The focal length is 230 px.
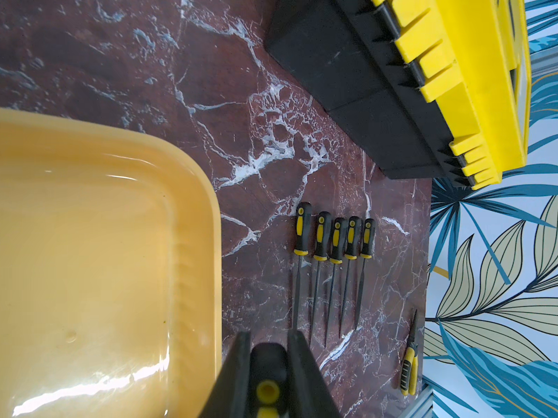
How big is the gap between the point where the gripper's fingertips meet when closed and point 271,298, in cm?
18.8

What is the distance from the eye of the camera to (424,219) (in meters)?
0.592

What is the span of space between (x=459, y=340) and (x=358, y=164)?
1.739 feet

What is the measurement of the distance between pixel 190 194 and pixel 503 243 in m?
0.695

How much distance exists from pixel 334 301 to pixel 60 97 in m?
0.370

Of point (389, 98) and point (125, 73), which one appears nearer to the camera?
point (125, 73)

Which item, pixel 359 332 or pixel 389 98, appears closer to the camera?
pixel 389 98

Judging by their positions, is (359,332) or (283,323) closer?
(283,323)

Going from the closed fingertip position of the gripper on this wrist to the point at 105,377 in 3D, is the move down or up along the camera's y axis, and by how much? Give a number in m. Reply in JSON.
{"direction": "down", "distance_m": 0.066}

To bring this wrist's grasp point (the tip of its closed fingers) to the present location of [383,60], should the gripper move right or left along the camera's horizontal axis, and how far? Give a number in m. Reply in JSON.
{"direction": "right", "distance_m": 0.098}

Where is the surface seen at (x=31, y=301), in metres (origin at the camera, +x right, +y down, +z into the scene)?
(-0.157, 0.055, 0.141)

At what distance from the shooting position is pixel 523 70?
0.305 metres

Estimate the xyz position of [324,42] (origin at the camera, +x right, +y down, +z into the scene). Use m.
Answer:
(0.044, -0.153, 0.231)

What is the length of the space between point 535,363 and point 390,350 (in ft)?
1.013

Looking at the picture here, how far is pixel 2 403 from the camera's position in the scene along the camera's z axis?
0.133 metres

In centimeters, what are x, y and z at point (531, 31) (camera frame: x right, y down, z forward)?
(49.8, -32.9, 48.7)

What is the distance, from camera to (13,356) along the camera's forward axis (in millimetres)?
136

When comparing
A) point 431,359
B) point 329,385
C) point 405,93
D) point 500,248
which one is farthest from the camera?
point 431,359

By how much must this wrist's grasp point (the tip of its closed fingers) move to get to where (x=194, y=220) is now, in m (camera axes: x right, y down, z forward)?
(-0.063, -0.041, 0.088)

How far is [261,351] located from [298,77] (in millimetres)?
287

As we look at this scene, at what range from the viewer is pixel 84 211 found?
0.157 meters

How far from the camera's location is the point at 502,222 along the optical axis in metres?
0.561

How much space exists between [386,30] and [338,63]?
0.068 m

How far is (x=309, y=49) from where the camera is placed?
243mm

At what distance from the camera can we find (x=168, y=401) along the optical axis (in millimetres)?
195

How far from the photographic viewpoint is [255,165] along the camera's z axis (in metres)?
0.258

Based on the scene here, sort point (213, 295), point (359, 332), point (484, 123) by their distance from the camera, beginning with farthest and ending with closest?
point (359, 332)
point (484, 123)
point (213, 295)
